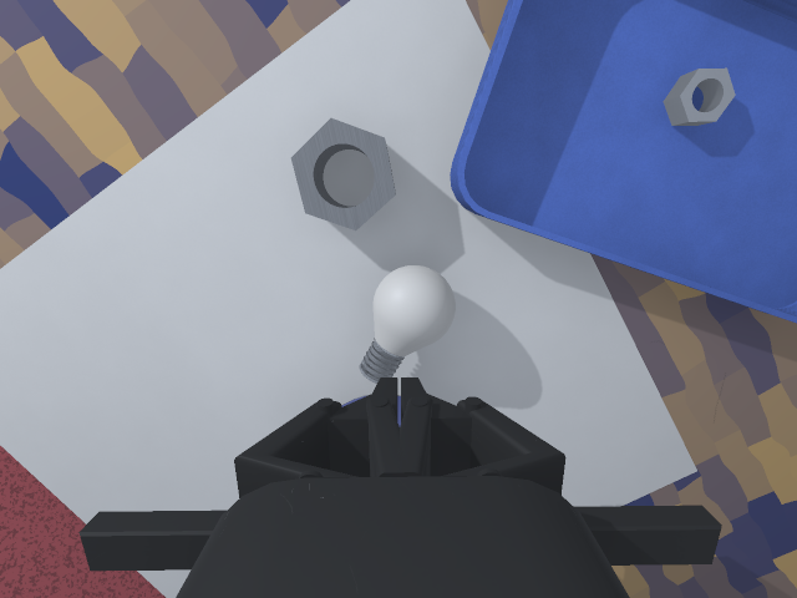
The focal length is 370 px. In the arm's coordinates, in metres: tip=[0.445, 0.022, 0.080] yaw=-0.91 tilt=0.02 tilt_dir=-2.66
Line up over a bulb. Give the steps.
Bulb: pixel (407, 318)
Where the gripper would land: (399, 355)
Error right in the picture ≈ 0.005 m
Error up in the picture ≈ 0.021 m
Picture right, in the arm's axes = (cos(yaw), sin(yaw)) = (cos(-0.91), sin(-0.91)) = (0.614, -0.790)
Picture up, in the arm's axes = (-sin(yaw), cos(yaw)) = (0.790, 0.614)
Move = error right × picture right + error up × picture up = 0.005 × (0.614, -0.790) + 0.021 × (0.790, 0.614) = (0.020, 0.009) m
Goal = tip + move = (0.445, 0.022) + (0.020, 0.009) = (0.465, 0.031) m
Length of the move = √(0.020² + 0.009²) = 0.022 m
Lined up already (within 0.02 m)? 0.022 ≥ 0.02, so no
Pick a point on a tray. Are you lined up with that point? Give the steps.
Tray: pixel (622, 150)
Where the gripper would land: (399, 355)
Error right in the picture ≈ 0.100 m
Error up in the picture ≈ 0.086 m
Picture right, in the arm's axes = (cos(yaw), sin(yaw)) = (cos(-0.91), sin(-0.91)) = (0.614, -0.790)
Picture up, in the arm's axes = (-sin(yaw), cos(yaw)) = (0.790, 0.614)
Move = error right × picture right + error up × picture up = 0.100 × (0.614, -0.790) + 0.086 × (0.790, 0.614) = (0.129, -0.026) m
Goal = tip + move = (0.445, 0.022) + (0.129, -0.026) = (0.574, -0.004) m
Length of the move = √(0.129² + (-0.026)²) = 0.132 m
Lined up (within 0.02 m)? 0.132 ≥ 0.02, so no
